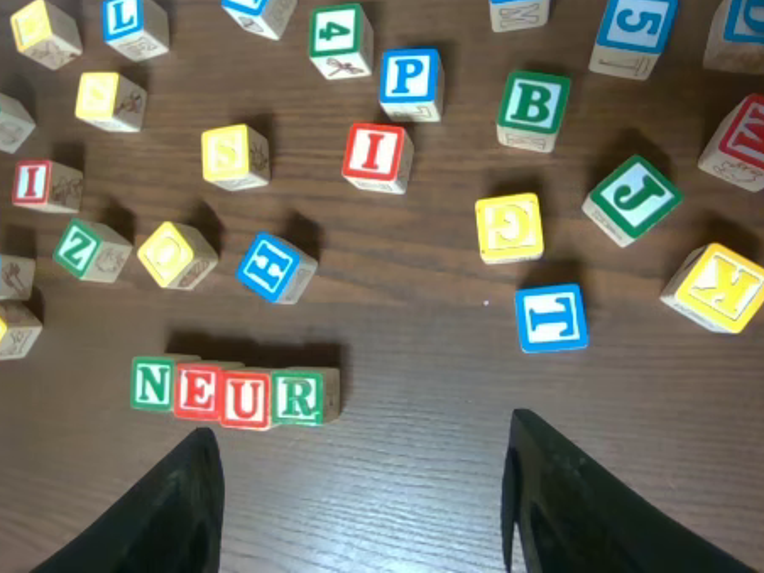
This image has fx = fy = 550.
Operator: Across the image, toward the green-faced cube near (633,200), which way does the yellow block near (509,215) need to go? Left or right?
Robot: Right
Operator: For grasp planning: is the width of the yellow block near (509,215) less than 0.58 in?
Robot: No
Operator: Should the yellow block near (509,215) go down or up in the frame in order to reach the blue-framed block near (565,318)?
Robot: Down
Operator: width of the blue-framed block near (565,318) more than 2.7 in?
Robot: No
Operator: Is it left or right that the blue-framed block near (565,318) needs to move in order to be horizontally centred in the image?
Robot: Left
